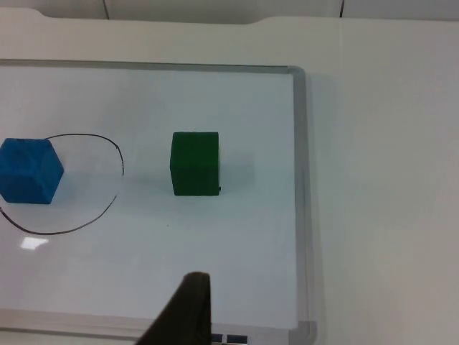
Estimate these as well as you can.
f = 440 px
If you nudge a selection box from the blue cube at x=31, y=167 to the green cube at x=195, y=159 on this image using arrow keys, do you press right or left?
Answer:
right
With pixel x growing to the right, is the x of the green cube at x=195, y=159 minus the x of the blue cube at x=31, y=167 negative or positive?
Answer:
positive
